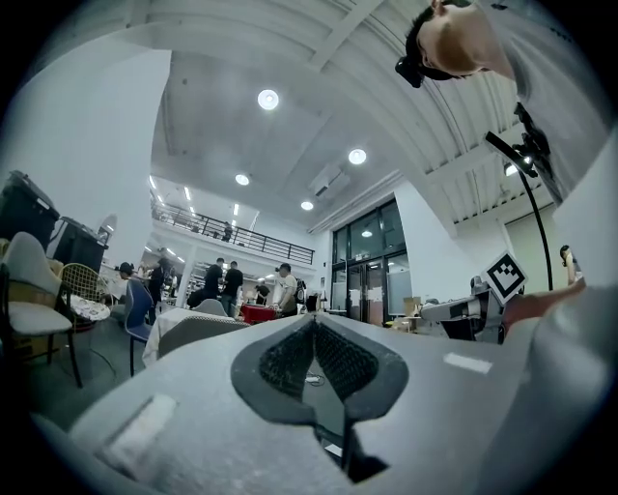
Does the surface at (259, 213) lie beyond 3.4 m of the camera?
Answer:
yes
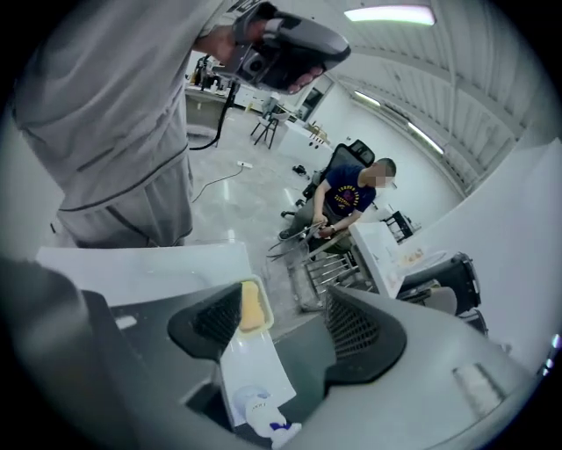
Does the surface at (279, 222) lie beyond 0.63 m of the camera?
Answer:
yes
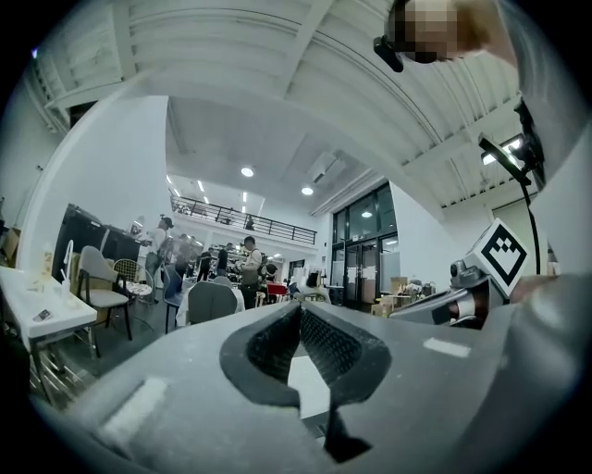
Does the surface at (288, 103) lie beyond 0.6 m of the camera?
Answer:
yes
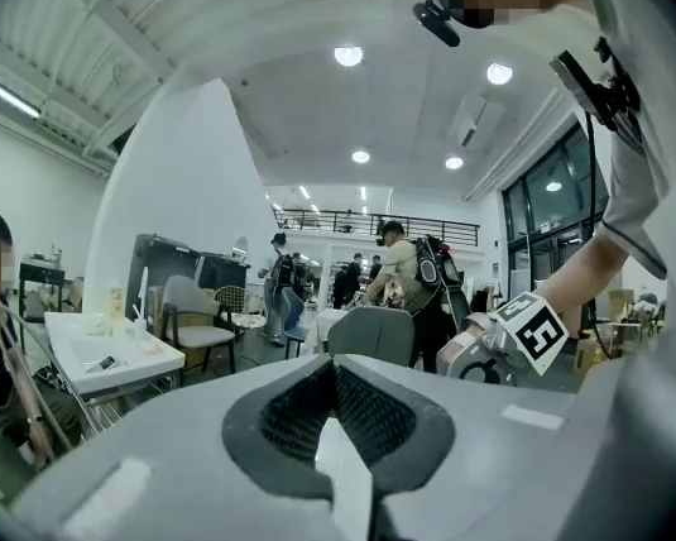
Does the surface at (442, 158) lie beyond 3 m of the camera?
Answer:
yes
